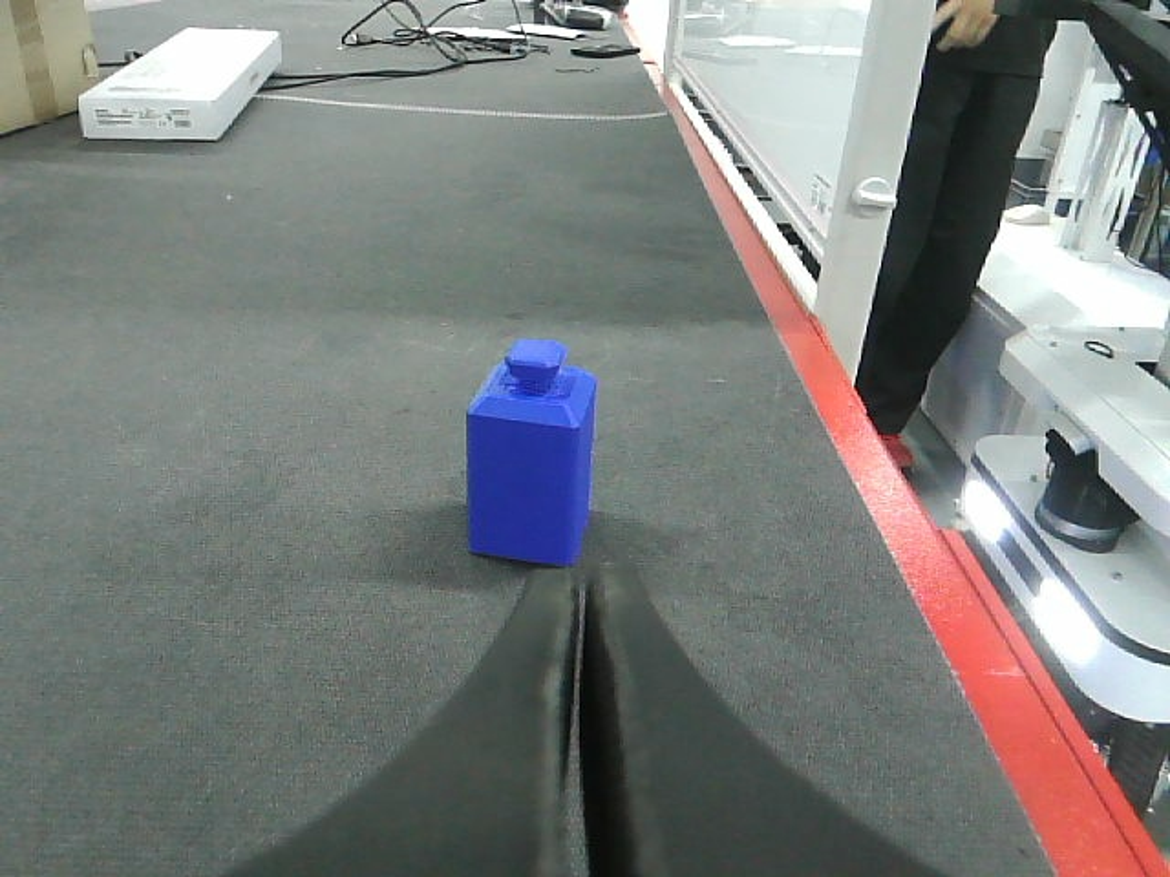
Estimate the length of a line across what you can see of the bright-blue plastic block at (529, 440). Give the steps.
Actual size ≈ 9.1 cm
Opposite edges: (524, 560), (534, 341)
Size in pixels = √((534 - 524)² + (560 - 341)²) = 219 px
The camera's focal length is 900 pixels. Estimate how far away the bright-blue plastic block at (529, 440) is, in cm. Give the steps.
Distance = focal length · actual size / size in pixels = 900 · 9.1 / 219 = 37.4 cm
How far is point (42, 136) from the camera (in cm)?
99.9
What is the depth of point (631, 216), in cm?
85.2
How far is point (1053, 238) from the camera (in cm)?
200.2
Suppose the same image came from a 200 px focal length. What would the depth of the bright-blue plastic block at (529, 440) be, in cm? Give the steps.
Distance = focal length · actual size / size in pixels = 200 · 9.1 / 219 = 8.3 cm
